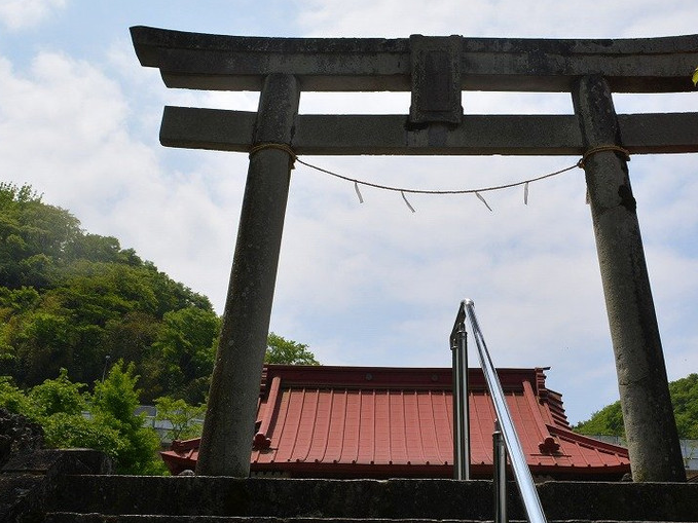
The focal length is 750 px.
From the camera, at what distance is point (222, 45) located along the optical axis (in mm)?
6559

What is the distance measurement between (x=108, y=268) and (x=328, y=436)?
43264mm

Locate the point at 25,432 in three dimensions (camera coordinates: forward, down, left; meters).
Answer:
(7.62, 1.64, 3.12)

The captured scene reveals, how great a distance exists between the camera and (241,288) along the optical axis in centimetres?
569

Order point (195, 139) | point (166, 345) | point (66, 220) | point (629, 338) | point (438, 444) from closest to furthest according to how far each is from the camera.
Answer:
point (629, 338) < point (195, 139) < point (438, 444) < point (166, 345) < point (66, 220)

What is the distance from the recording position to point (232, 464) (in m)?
5.24

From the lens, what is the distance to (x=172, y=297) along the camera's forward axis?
51.4 m

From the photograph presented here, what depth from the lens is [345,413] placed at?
11065 millimetres

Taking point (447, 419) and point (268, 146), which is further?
point (447, 419)

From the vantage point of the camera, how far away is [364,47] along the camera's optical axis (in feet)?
21.4

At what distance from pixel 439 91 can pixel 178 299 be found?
1890 inches

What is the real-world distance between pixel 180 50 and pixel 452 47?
2363 mm

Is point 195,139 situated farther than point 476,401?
No

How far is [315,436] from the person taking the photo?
10.3 m

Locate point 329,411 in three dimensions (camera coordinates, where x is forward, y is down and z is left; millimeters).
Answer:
(11118, 2171, 272)

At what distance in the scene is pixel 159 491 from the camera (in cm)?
403

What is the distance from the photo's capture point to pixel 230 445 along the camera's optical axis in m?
5.27

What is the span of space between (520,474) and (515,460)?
0.08 m

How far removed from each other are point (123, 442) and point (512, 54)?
11.4 meters

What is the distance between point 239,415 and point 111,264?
49956 mm

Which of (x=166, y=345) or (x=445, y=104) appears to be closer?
(x=445, y=104)

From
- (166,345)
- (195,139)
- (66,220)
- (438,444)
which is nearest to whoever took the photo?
(195,139)

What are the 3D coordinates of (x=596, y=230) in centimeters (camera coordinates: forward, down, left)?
(578, -24, -193)
